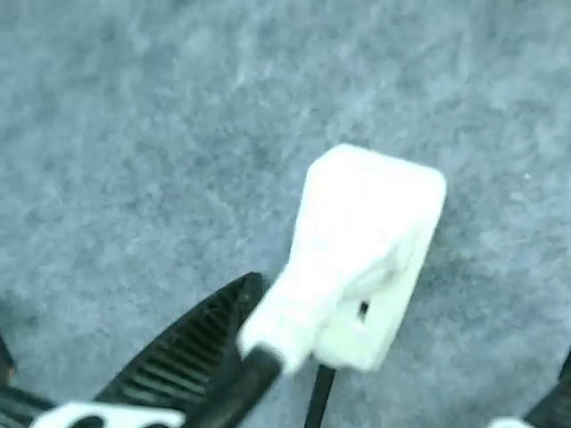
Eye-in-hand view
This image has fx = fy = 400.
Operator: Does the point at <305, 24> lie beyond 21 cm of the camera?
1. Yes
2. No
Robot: 2
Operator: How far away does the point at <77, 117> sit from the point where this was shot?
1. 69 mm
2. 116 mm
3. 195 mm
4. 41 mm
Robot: 2
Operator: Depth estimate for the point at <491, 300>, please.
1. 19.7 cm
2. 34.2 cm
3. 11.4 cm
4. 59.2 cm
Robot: 3
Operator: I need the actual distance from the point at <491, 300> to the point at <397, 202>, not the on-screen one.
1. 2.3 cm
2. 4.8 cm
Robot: 2
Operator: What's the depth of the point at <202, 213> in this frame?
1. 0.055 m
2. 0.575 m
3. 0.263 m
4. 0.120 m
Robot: 4
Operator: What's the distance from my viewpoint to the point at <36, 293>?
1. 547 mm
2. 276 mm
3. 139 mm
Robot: 3
